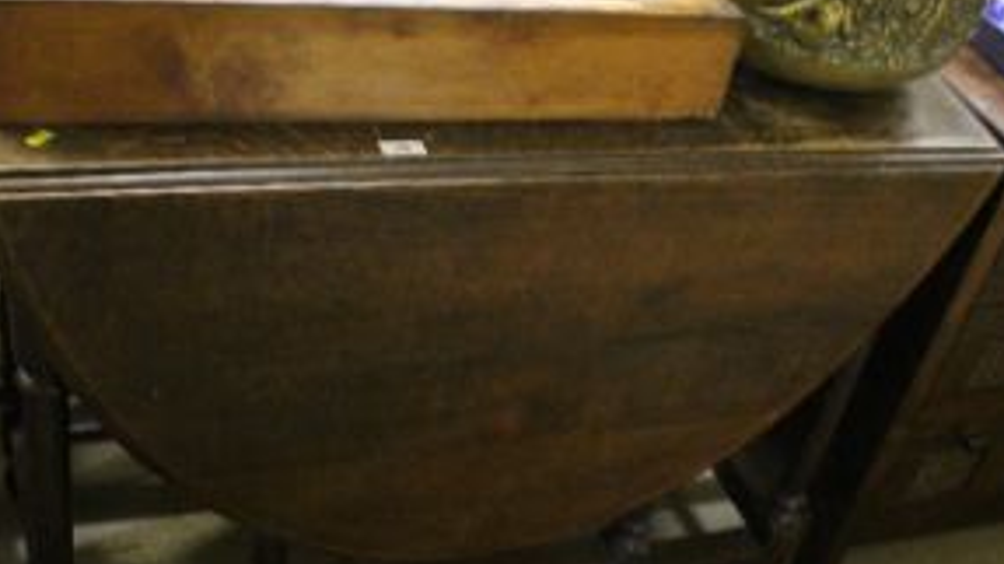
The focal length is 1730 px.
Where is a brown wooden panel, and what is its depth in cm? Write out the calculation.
Position in the image: (463, 331)
Edges: (57, 359), (925, 267)
Span in the image = √((925 − 57)² + (359 − 267)²) = 873 px
Actual span ≈ 85.9 cm
Depth = focal length × actual span / span in the image = 1730 × 85.9 / 873 = 170.2 cm
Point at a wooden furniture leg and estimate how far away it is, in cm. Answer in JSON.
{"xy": [47, 530], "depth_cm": 182.1}
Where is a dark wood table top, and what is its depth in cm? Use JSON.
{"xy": [449, 148], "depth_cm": 158.6}
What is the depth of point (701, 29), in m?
1.629
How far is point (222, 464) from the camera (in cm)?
170.2
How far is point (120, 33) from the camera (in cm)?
145.2
